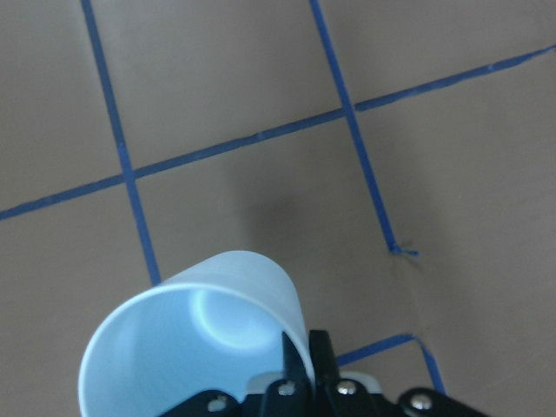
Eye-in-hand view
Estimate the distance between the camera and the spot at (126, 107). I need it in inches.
The depth is 16.6 inches.
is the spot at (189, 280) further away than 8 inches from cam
no
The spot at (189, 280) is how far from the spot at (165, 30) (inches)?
My estimate is 14.5 inches.
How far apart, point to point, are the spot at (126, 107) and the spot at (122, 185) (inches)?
3.3 inches
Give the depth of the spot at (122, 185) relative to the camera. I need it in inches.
I'd estimate 16.3 inches.
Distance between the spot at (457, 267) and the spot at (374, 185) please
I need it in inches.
I get 4.7 inches.
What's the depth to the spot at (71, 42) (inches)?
16.8 inches from the camera.
